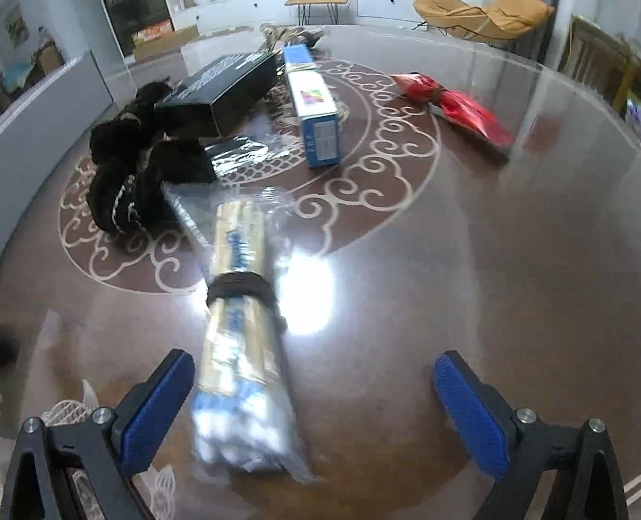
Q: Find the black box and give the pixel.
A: x=222, y=95
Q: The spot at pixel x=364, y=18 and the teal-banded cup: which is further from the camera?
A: Teal-banded cup not visible.
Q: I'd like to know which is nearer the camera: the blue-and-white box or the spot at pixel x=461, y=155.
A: The blue-and-white box.
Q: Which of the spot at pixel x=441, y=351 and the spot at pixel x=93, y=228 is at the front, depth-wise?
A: The spot at pixel x=441, y=351.
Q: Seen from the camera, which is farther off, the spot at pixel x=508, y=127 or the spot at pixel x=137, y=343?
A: The spot at pixel x=508, y=127.
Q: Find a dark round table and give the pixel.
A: x=499, y=276
